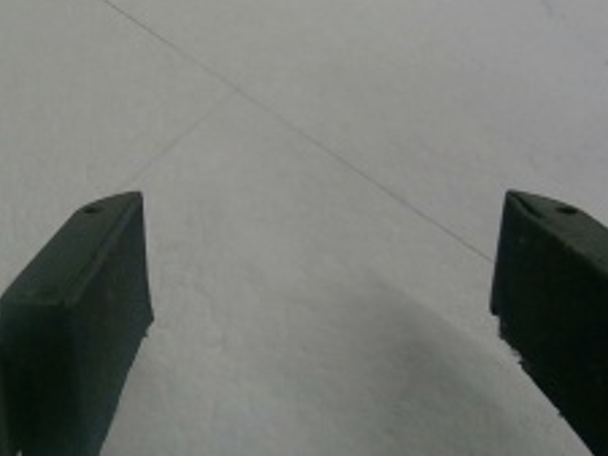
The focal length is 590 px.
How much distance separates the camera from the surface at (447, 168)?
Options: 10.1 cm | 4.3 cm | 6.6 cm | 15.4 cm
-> 15.4 cm
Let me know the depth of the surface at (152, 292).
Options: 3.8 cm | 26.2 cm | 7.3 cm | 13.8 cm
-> 13.8 cm
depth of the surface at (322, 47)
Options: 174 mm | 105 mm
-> 174 mm
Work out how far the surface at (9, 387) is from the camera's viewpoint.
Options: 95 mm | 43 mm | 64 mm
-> 64 mm
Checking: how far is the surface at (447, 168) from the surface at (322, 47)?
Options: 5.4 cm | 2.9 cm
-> 5.4 cm
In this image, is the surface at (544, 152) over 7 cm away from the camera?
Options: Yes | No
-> Yes
